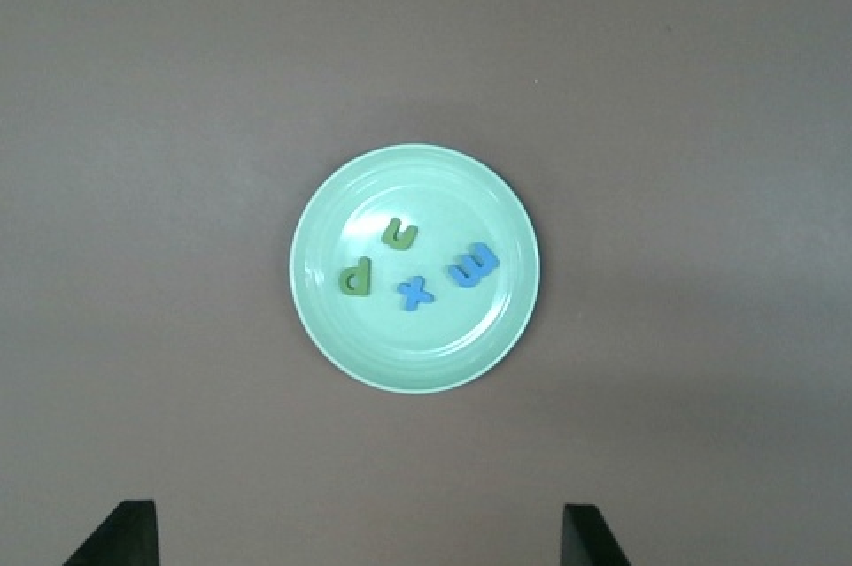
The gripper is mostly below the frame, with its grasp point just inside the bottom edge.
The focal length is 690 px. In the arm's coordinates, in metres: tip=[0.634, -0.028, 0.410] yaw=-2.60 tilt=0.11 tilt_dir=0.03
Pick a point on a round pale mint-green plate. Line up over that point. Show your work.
Round pale mint-green plate: pixel (399, 342)
Where the gripper would land: (437, 339)
Offset right in the image ≈ -0.032 m
Offset up in the image ≈ -0.002 m
Image right, in the arm's axes = (cos(yaw), sin(yaw)) = (cos(-2.60), sin(-2.60)) = (-0.857, -0.516)
Image up, in the arm's axes = (-sin(yaw), cos(yaw)) = (0.516, -0.857)
Move = offset right · image right + offset up · image up = -0.032 · (-0.857, -0.516) + (-0.002) · (0.516, -0.857) = (0.026, 0.018) m
Target = tip + move = (0.634, -0.028) + (0.026, 0.018) = (0.660, -0.010) m
Distance to move = √(0.026² + 0.018²) = 0.032 m
Lined up before the move (within 0.02 m)? 0.032 ≥ 0.02, so no
